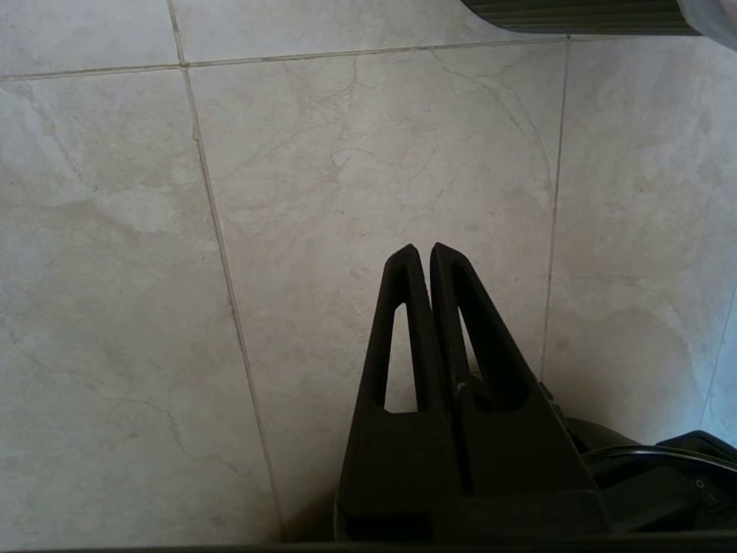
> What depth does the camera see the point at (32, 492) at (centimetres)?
About 40.1 centimetres
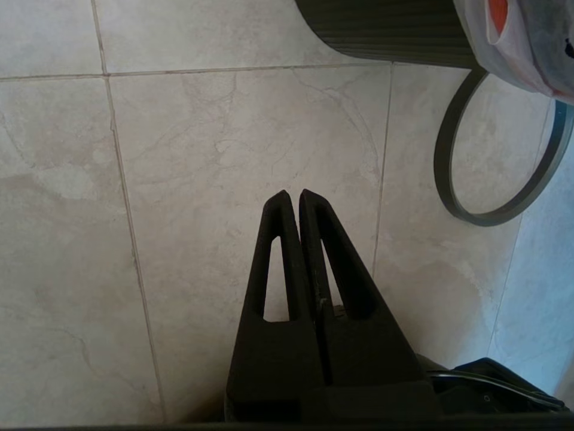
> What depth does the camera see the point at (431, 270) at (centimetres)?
About 59.8 centimetres
